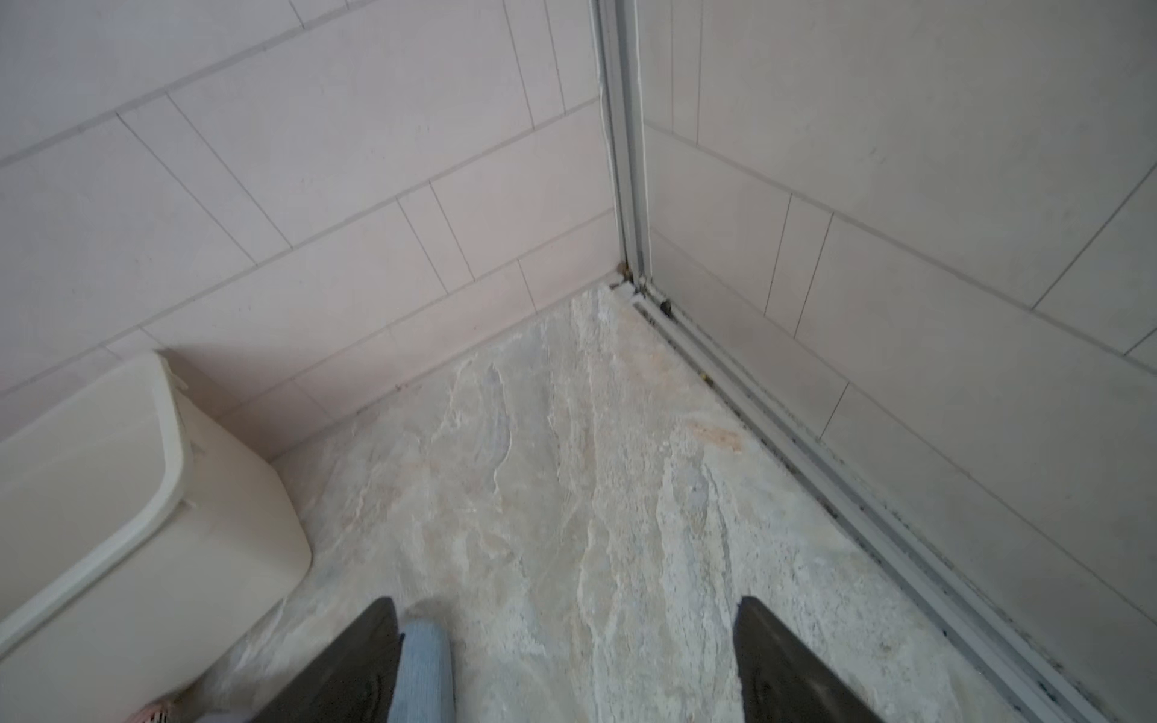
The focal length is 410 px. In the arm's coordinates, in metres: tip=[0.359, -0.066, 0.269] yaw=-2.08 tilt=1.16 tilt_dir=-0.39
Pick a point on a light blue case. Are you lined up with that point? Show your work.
Light blue case: pixel (425, 663)
Where the gripper would land if lowered straight down: (654, 696)
Error right in the picture ≈ -0.168 m
Error up in the picture ≈ 0.017 m
Picture right, in the arm's axes = (cos(yaw), sin(yaw)) = (cos(-2.08), sin(-2.08)) = (-0.487, -0.873)
Picture up, in the arm's axes = (-sin(yaw), cos(yaw)) = (0.873, -0.487)
Move = error right · picture right + error up · picture up = -0.168 · (-0.487, -0.873) + 0.017 · (0.873, -0.487) = (0.097, 0.138) m
Target = tip + move = (0.359, -0.066) + (0.097, 0.138) = (0.456, 0.072) m
Distance to move = √(0.097² + 0.138²) = 0.169 m
Lined up (within 0.02 m)? 0.169 ≥ 0.02, so no
